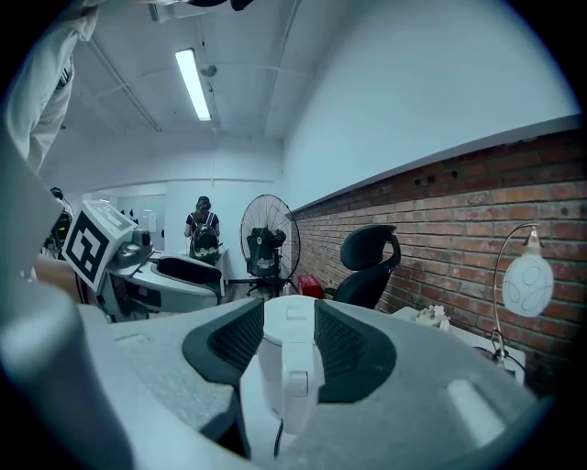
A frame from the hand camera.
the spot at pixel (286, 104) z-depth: 176.0 centimeters
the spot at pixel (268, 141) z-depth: 267.2 centimeters
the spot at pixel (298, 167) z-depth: 186.3 centimeters
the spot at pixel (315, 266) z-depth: 169.8 centimeters
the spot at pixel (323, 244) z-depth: 150.7 centimeters
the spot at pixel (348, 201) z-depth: 108.5 centimeters
